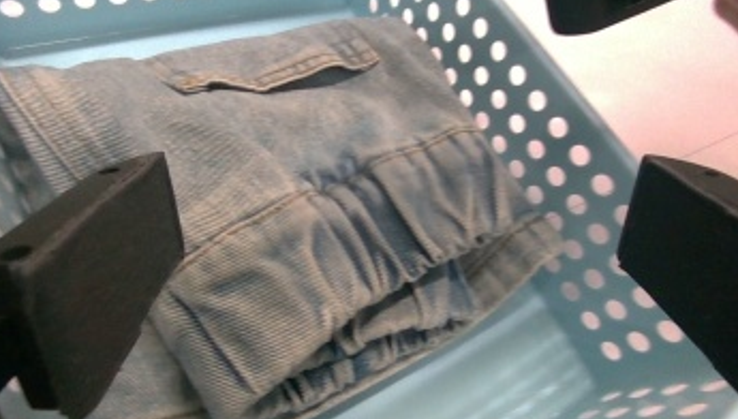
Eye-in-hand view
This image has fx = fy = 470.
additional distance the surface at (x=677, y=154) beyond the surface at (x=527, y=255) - 12.7 cm
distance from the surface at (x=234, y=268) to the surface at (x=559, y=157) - 14.2 cm
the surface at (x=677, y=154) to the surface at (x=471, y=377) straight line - 23.4 cm
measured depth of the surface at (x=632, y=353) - 19.4 cm
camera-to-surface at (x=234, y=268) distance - 13.5 cm
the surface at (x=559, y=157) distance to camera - 19.8 cm
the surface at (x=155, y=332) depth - 14.6 cm
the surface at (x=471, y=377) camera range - 20.1 cm
